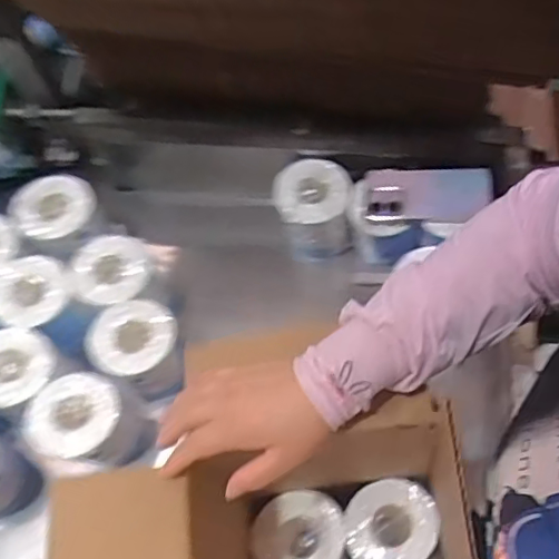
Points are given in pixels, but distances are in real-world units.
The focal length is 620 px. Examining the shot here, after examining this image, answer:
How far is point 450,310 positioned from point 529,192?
0.338 ft

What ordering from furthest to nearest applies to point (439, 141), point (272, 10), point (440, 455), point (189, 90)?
1. point (189, 90)
2. point (439, 141)
3. point (272, 10)
4. point (440, 455)

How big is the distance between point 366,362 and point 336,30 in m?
0.424

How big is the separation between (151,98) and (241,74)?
185mm

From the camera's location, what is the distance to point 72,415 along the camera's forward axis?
769 millimetres

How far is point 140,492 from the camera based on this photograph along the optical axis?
0.482 metres

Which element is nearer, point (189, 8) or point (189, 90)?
point (189, 8)

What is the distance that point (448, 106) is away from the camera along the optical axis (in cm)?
83.2

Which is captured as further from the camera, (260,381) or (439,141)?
(439,141)

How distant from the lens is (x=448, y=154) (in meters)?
0.877

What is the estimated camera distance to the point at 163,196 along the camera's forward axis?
1.054 m

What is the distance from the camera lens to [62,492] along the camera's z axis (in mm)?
481

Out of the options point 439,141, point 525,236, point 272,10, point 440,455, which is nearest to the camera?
point 525,236

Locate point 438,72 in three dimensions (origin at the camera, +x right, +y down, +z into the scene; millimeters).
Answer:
(190, -243, 745)

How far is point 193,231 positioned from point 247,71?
0.325 meters

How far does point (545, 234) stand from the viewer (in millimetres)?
428

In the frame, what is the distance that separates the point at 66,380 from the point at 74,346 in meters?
0.090

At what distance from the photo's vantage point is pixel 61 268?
869 mm

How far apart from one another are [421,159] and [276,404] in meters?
0.554

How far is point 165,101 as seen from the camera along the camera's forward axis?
1042mm

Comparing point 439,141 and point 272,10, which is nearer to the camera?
point 272,10

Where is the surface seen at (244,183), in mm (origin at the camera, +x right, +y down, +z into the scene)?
(-49, -146, 1003)

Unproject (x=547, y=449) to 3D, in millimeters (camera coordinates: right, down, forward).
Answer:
(133, 84, 288)
